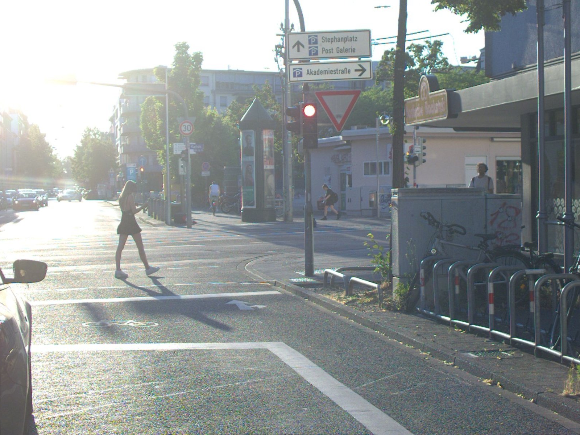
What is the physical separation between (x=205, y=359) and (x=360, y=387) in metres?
2.12

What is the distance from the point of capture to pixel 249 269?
2477 cm

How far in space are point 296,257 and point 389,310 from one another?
40.6 ft

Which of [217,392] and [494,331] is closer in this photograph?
[217,392]

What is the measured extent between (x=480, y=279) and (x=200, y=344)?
4.09 m

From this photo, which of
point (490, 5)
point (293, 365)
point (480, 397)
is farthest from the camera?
point (490, 5)

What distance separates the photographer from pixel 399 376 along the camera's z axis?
10.8 m

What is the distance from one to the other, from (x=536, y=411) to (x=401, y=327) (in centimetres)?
478

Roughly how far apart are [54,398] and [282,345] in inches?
154

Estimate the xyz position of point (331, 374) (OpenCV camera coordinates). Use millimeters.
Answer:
(355, 1340, 10676)

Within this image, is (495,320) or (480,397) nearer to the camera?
(480,397)

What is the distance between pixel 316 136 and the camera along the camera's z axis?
7810cm

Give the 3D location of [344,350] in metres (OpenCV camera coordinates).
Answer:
(0.54, 1.31, 12.30)

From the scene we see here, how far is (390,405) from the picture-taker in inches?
361

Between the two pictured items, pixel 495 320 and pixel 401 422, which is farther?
pixel 495 320

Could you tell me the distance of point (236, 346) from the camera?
12566 mm

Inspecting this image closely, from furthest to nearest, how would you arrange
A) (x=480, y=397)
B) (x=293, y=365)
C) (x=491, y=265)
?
(x=491, y=265) → (x=293, y=365) → (x=480, y=397)

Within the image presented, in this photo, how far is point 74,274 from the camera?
76.6ft

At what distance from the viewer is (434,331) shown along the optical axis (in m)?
13.3

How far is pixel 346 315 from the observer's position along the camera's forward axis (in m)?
16.0

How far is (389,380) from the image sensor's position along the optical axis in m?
10.3

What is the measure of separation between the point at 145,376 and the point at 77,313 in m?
5.56

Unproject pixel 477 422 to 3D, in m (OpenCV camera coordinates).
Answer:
(1.28, 1.39, 8.54)
